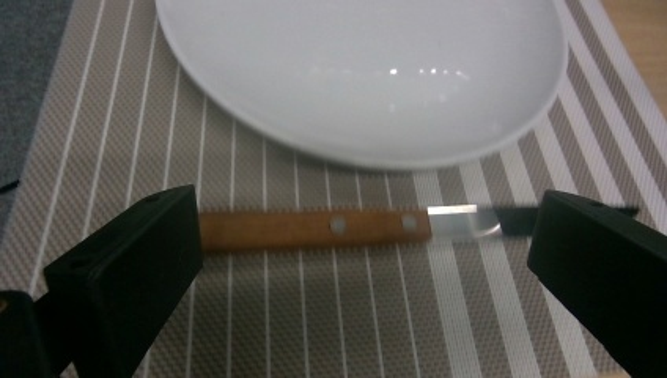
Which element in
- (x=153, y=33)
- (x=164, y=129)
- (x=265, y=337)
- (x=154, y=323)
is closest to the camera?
(x=154, y=323)

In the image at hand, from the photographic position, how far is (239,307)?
11.8 cm

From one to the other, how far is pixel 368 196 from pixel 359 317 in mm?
47

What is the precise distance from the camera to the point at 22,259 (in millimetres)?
115

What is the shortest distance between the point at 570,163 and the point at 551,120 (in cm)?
2.4

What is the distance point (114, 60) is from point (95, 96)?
0.02m

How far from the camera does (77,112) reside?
5.50 inches

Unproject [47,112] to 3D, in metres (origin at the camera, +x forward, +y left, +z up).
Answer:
(0.138, 0.117, 0.031)

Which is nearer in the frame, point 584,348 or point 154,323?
point 154,323

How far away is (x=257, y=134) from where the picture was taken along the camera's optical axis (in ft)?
0.48

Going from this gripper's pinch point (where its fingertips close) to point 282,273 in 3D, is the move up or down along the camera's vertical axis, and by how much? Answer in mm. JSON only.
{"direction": "down", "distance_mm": 23}

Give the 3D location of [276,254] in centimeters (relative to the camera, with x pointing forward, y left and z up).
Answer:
(12.7, 2.1, -2.4)

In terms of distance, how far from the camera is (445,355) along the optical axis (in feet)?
0.40

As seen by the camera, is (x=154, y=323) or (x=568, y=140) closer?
(x=154, y=323)

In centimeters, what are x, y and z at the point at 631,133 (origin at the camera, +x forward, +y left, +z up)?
(17.5, -15.4, 2.9)

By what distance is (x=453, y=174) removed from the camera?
0.494 ft

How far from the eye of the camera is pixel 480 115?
0.510ft

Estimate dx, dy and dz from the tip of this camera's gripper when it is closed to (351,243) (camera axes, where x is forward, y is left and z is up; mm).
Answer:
(10, 3, -12)

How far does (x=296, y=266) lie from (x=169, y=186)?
0.06m

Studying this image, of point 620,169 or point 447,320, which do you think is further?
point 620,169

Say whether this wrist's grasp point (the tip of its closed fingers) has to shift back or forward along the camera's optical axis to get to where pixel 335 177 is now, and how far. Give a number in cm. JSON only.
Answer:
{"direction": "forward", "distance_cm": 2.9}

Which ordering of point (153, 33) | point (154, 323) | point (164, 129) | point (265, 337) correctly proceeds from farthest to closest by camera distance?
point (153, 33) → point (164, 129) → point (265, 337) → point (154, 323)

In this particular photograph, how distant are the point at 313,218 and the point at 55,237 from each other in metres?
0.09

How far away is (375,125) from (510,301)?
0.09 m

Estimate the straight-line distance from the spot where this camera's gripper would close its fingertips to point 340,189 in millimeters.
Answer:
29

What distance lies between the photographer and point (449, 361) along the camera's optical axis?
0.393ft

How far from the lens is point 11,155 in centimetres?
75.5
